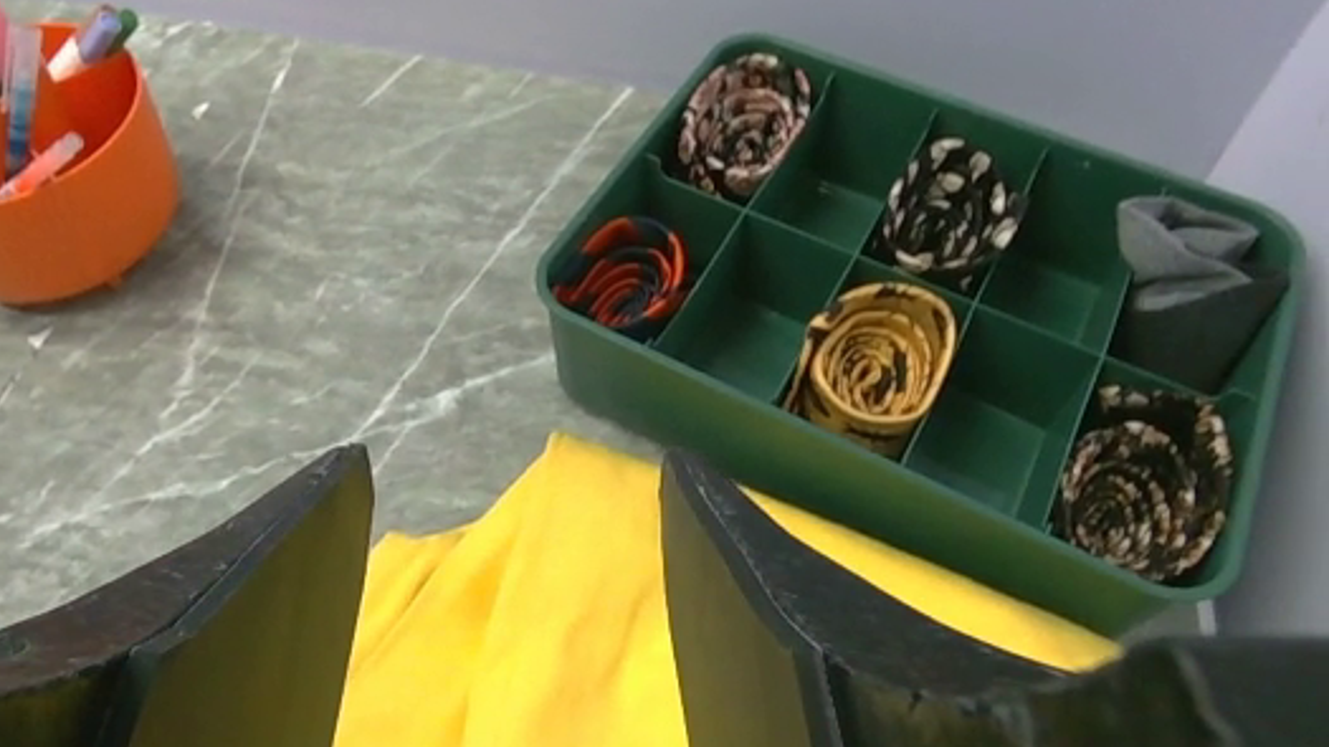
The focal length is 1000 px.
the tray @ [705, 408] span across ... 30.9 cm
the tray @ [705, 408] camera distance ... 44.0 cm
